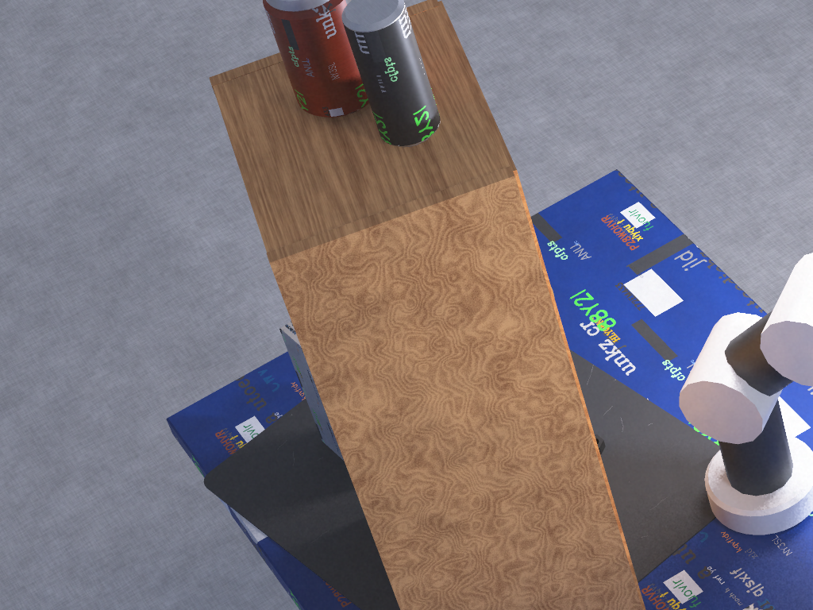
which one closer to camera, the can near (391, 71) or point (17, 353)? Answer in JSON.
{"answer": "can near (391, 71)"}

Check whether the distance from the camera to point (569, 438) exceeds 4 m. Answer in JSON.
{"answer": false}

What distance separates point (594, 406) from the camera in meters? Answer in JSON.
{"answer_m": 3.09}

Please report the distance between the lens and point (514, 602). Use meters. Answer in JSON.
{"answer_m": 2.79}

Can you tell how far point (561, 566) is from the camera in meters? Answer in JSON.
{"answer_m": 2.77}

Estimate depth: point (590, 514). Use meters. Answer in JSON.
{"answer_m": 2.74}

If I'm looking through this camera, how far away is point (694, 342) in meters? Answer in JSON.
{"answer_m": 3.12}

Give me the direct distance from point (594, 406) to the can near (391, 71). Use meters. Answer in JSON.
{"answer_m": 0.72}

